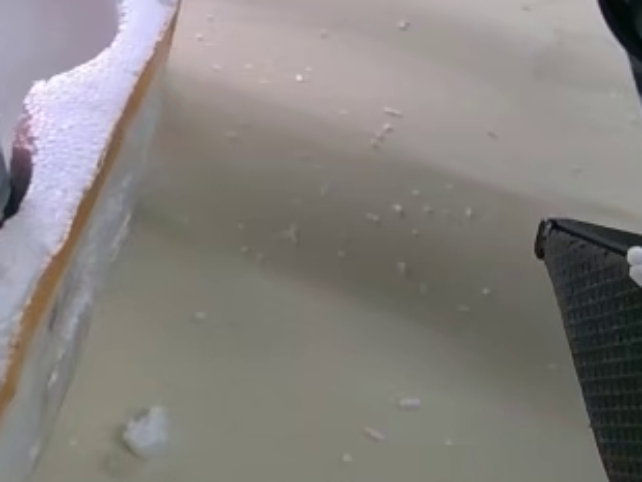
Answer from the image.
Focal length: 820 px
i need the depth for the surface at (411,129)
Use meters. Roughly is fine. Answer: 0.40
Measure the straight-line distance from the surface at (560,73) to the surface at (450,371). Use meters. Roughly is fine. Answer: 0.23
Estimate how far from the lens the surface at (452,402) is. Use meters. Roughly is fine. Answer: 0.30
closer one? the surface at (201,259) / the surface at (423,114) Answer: surface at (201,259)
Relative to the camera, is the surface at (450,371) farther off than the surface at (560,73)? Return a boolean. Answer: false
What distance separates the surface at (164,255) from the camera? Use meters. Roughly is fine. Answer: 0.31
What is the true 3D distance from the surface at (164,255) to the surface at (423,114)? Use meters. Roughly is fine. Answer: 0.16
